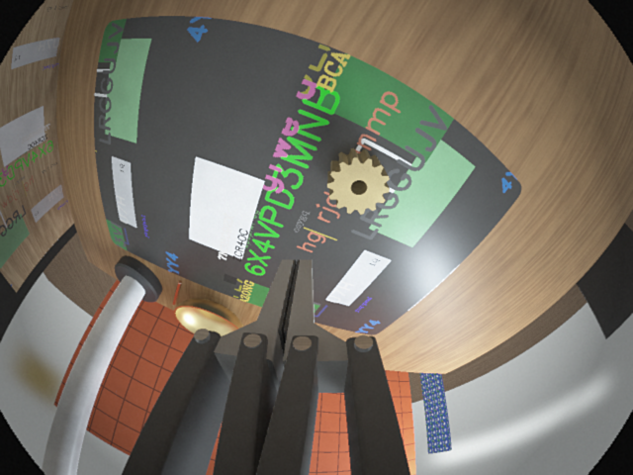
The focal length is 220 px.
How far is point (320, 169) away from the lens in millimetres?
164

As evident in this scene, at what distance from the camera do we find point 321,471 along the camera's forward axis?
32.1cm

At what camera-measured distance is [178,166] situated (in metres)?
0.165

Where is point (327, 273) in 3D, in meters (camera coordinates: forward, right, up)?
(0.236, 0.012, -0.038)

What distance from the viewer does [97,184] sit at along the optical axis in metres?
0.176

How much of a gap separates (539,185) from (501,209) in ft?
0.189

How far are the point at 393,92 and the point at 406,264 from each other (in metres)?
0.165

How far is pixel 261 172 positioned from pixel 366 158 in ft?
0.269

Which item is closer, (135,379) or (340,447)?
(135,379)

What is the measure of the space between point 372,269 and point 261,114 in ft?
0.587

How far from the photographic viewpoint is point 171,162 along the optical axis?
0.163 metres

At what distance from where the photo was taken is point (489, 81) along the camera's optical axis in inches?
4.04

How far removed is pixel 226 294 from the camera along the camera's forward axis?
0.277 m

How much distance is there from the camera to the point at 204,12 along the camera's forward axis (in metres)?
0.085

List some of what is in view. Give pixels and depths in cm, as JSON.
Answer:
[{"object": "gear", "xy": [359, 189], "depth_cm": 15.7}, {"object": "bowl", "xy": [206, 319], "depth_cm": 32.0}]

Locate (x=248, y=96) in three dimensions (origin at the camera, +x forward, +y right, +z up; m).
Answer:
(0.130, -0.047, 0.099)

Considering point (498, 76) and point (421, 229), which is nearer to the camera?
point (498, 76)

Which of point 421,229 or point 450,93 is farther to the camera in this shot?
point 421,229
